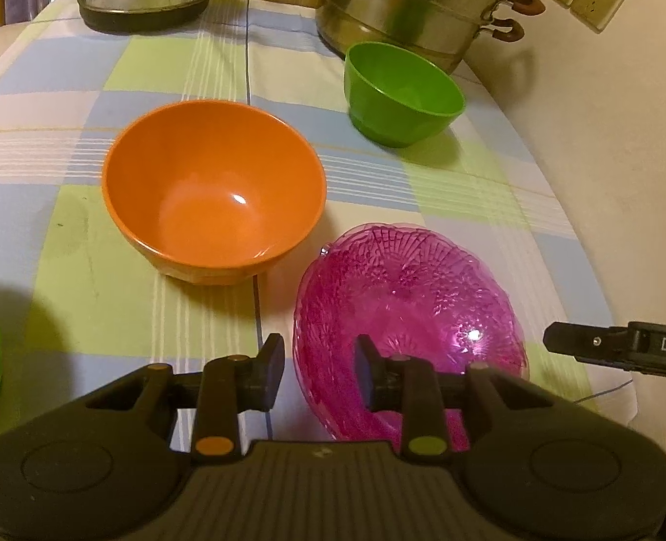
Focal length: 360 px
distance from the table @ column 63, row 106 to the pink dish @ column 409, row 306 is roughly 15.9 inches
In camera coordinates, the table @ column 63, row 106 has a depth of 11.1 inches.
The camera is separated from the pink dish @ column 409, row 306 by 11.0 inches.
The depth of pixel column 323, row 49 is 18.9 inches.
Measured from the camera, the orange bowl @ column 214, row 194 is 10.9 inches away.
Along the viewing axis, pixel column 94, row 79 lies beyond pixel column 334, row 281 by 2.8 inches.
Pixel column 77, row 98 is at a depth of 11.5 inches.
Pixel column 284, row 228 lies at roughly 10.0 inches from the camera.
